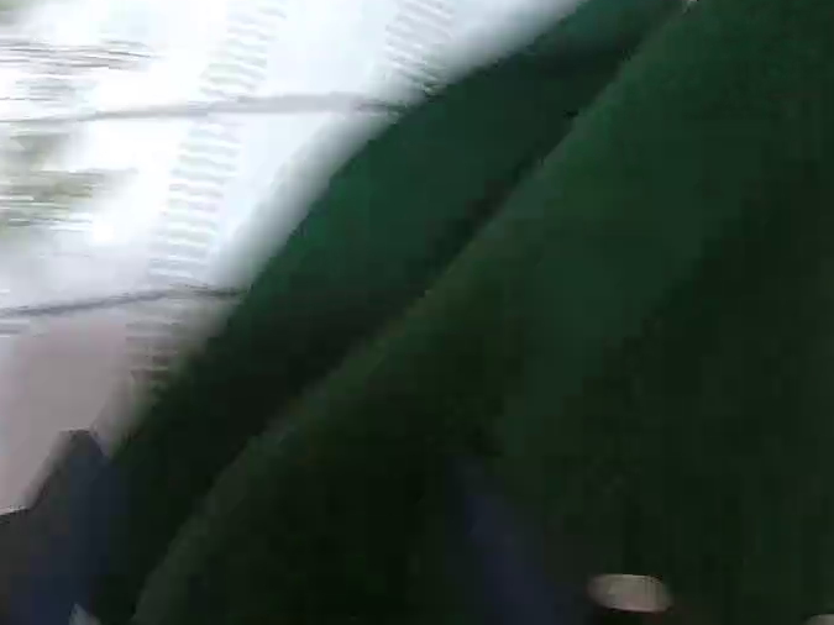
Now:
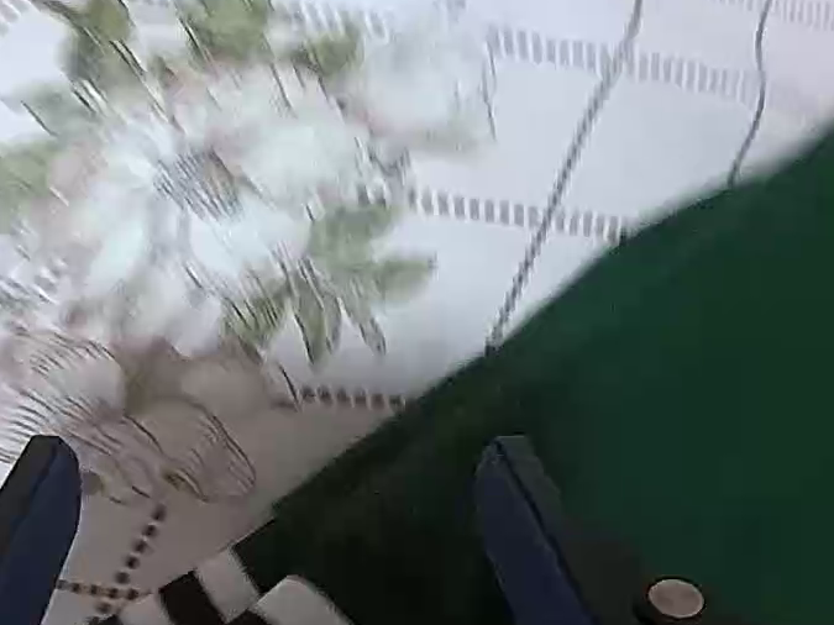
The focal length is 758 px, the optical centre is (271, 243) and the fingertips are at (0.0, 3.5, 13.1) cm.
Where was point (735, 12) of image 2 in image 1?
out of view
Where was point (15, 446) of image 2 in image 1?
out of view
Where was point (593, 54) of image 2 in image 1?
out of view
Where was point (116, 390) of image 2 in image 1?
out of view
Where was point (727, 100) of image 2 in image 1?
out of view
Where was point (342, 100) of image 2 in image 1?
[19, 39]
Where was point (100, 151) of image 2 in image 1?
out of view
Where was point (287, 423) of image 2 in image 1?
[5, 345]
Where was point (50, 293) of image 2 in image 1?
out of view
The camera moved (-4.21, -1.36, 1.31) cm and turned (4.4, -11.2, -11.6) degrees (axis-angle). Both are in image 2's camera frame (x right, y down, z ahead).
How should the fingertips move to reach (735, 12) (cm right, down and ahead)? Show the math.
Match in image 1: out of view, so can't triangulate
Estimated depth ≈ 23.4 cm
Right of the camera ≈ 17.3 cm
Down from the camera ≈ -8.6 cm
Offset = (right, down, depth) − fingertips = (17.3, -8.6, 23.4) − (0.0, 3.5, 13.1) = (17.3, -12.1, 10.3) cm
Would the fingertips close on that exact spot? no
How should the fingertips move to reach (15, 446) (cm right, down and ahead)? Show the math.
Match in image 1: out of view, so can't triangulate
Estimated depth ≈ 18.6 cm
Right of the camera ≈ -6.7 cm
Down from the camera ≈ 5.3 cm
Offset = (right, down, depth) − fingertips = (-6.7, 5.3, 18.6) − (0.0, 3.5, 13.1) = (-6.7, 1.8, 5.5) cm
Would the fingertips close on that exact spot? no
